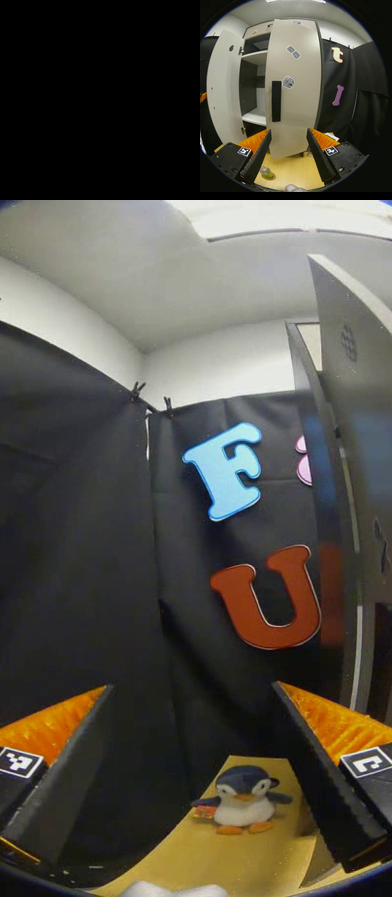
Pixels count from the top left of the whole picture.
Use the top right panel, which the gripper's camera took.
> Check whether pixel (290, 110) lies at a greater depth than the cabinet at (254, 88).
No
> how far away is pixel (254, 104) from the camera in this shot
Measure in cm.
63.2 cm
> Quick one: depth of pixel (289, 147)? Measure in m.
0.354 m
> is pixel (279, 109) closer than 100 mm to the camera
No
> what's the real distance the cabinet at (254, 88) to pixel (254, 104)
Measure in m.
0.158 m
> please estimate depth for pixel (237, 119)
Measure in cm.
37.9 cm
